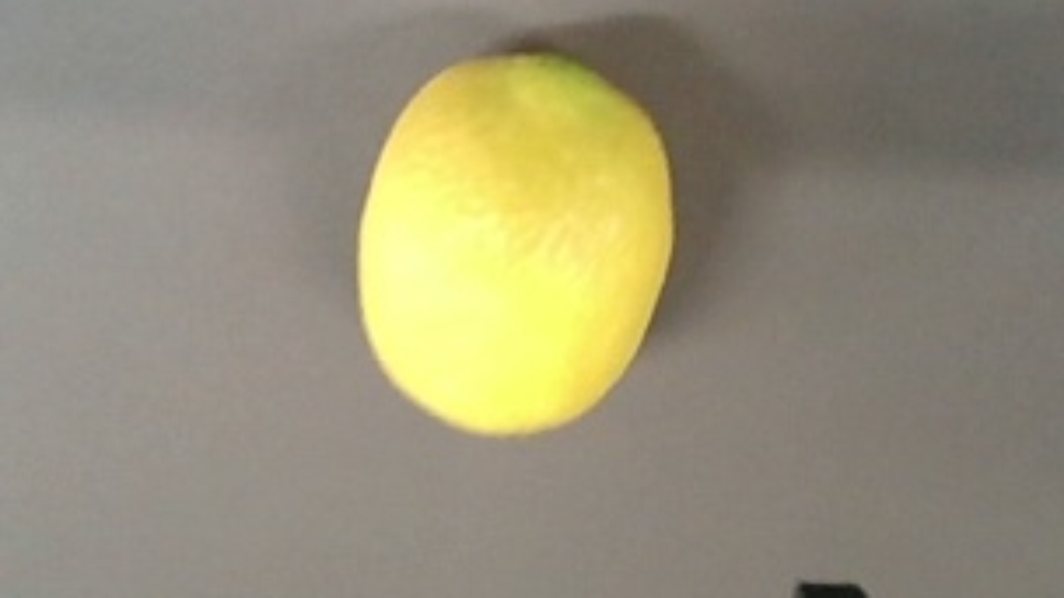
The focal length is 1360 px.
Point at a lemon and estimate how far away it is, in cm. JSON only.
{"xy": [519, 190], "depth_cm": 24.8}
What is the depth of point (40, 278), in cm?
34.6
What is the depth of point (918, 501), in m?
0.33
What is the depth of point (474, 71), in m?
0.26
